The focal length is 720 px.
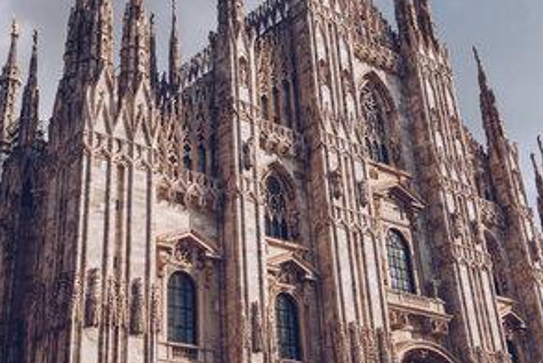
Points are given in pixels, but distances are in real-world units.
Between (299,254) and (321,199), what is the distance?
8.84 feet

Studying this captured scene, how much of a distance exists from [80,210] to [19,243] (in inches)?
210

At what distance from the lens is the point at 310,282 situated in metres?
30.2

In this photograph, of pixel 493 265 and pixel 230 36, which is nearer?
pixel 230 36

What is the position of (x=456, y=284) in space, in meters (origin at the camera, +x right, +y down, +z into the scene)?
(8.68, 4.78, 35.01)

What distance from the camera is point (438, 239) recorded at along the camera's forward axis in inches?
1432

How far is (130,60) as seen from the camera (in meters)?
28.3

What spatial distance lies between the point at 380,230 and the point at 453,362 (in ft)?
21.2

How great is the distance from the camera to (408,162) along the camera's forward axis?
38704mm

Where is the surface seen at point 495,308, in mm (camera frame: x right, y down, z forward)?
(10759, 6049, 36037)

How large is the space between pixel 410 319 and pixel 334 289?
5.66m

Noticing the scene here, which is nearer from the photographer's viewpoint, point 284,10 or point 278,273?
point 278,273

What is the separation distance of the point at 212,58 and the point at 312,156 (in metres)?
7.61

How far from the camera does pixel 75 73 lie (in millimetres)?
27433

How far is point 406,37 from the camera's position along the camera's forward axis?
4231cm

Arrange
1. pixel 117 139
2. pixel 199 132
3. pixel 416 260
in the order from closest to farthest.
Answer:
pixel 117 139
pixel 199 132
pixel 416 260

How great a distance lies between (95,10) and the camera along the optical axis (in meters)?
28.0

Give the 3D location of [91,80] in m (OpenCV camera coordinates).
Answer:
(-6.59, -3.70, 25.99)

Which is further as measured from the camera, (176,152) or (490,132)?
(490,132)

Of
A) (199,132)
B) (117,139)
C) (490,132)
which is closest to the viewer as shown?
(117,139)

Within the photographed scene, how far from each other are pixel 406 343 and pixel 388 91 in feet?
46.6

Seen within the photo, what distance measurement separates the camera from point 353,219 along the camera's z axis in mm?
31696

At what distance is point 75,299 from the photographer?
22.1 m
